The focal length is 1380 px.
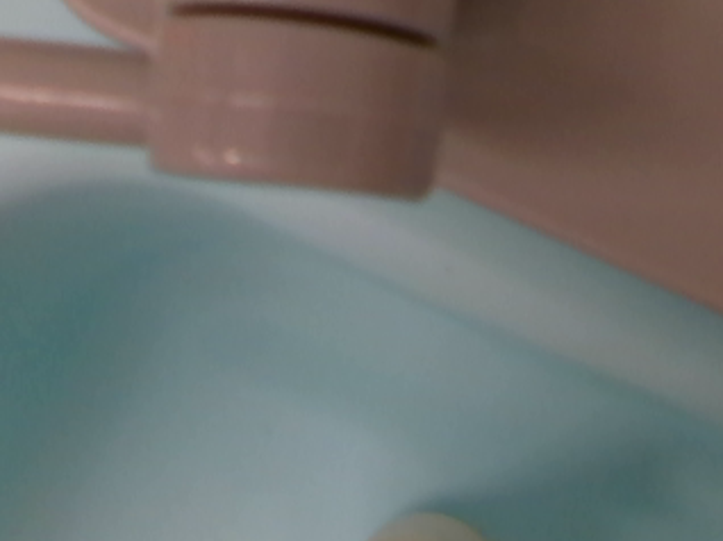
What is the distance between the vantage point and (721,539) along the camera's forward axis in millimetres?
183

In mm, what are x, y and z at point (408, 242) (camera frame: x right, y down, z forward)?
(4, -3, 122)

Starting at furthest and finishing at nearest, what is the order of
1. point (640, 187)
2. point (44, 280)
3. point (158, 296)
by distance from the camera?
point (158, 296), point (44, 280), point (640, 187)

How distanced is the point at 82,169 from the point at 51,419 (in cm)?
6.0

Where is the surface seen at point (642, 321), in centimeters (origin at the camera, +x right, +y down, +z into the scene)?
(2.4, 0.4, 11.7)

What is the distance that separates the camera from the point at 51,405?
182 millimetres

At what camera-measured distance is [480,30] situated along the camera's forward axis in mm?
109

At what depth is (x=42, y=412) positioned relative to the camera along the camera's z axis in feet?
0.595

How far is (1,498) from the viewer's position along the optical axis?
18.3 cm

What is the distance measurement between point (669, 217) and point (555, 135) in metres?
0.011

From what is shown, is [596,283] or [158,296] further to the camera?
[158,296]

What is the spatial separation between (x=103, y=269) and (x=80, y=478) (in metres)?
0.037

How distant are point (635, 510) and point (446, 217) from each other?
81 mm

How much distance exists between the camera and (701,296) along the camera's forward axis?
108 mm

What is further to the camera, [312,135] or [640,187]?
[640,187]

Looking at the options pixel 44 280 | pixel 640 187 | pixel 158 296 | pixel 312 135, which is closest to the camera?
pixel 312 135

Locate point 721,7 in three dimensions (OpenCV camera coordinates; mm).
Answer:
(28, -21, 107)

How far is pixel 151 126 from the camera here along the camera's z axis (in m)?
0.082

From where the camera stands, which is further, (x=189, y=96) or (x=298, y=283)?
(x=298, y=283)

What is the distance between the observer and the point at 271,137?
0.254 ft

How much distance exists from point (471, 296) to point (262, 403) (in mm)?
71

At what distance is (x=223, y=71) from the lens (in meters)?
0.078
